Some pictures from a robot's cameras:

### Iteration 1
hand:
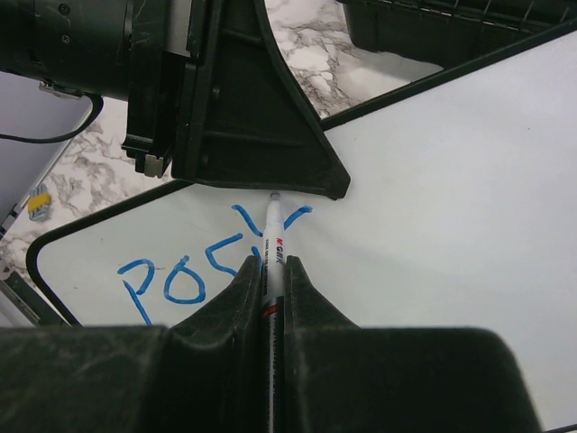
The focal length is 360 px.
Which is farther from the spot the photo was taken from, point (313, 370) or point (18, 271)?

Point (18, 271).


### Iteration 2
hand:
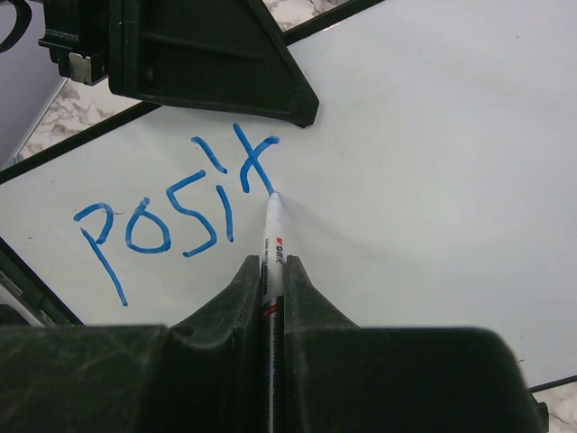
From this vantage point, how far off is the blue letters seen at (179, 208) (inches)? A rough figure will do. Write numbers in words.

Seven inches.

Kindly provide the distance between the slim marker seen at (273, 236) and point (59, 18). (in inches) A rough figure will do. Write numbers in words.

Four inches.

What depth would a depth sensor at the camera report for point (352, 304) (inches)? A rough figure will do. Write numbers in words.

Nine inches.

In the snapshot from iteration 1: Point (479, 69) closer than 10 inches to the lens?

Yes.

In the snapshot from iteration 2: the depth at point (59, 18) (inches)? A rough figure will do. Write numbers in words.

Four inches.

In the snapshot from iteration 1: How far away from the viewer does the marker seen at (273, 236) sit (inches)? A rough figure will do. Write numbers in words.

Six inches.

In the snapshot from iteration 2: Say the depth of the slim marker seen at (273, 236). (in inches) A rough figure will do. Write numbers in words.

Six inches.

